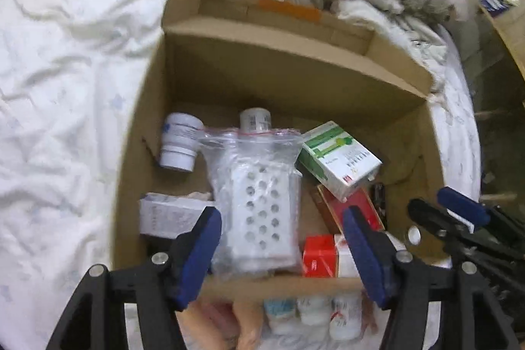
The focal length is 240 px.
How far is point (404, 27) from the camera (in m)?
0.482
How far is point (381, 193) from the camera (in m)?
0.284
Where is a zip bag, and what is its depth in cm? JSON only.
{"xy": [256, 196], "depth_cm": 18.9}
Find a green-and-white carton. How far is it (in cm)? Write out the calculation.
Location: (338, 160)
Opposite edges: (308, 131), (364, 184)
Apparent span = √((364 − 308)² + (184 − 131)²) = 77 px
Physical span ≈ 8.1 cm
Distance from the camera = focal length × physical span ÷ apparent span = 240 × 8.1 ÷ 77 = 25.2 cm
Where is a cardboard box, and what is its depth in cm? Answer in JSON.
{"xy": [243, 62], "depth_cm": 19.5}
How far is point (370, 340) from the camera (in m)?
0.206
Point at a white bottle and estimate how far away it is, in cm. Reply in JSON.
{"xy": [179, 142], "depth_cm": 19.7}
